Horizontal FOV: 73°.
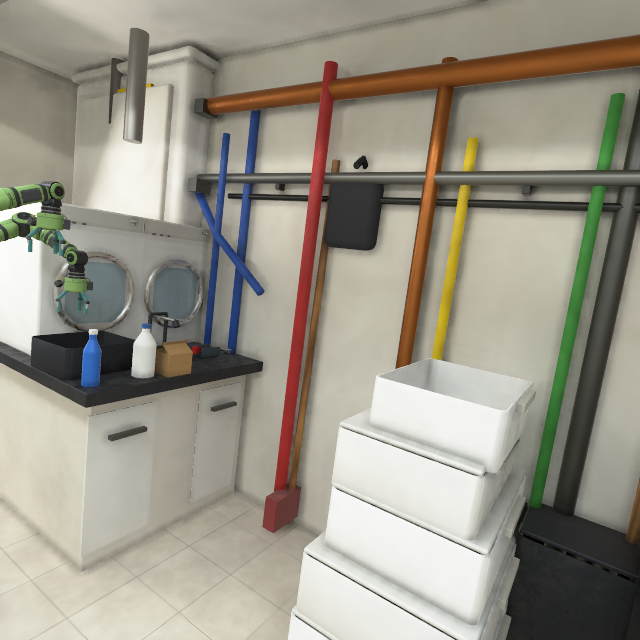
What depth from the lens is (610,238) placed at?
162.0 centimetres

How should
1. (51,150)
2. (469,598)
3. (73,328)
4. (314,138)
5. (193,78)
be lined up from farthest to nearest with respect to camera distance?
(51,150)
(193,78)
(314,138)
(73,328)
(469,598)

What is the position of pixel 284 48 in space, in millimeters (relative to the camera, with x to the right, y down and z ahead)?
(-200, -1530, 2439)

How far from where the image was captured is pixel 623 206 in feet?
5.194

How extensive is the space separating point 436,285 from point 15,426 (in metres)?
2.275

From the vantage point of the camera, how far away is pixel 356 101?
220.4 cm

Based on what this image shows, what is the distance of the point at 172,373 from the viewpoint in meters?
2.089

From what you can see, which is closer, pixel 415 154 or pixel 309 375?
pixel 415 154

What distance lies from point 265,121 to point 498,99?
1303 millimetres

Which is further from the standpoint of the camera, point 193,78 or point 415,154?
point 193,78

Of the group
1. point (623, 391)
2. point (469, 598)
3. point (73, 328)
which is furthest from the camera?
point (73, 328)

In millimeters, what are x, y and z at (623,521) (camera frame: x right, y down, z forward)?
(1159, 769, 1652)

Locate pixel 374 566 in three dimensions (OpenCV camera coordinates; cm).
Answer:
(16.7, 75.3, 132.2)

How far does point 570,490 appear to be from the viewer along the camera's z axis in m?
1.713

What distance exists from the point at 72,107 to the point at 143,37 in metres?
1.583

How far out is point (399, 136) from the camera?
82.09 inches

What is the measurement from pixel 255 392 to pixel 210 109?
5.734ft

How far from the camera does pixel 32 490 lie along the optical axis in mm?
2195

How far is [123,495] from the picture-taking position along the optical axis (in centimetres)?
206.7

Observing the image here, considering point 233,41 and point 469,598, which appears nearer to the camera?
point 469,598

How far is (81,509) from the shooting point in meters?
1.937

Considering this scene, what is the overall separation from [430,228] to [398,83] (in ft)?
2.207

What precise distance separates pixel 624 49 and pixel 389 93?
90.8cm
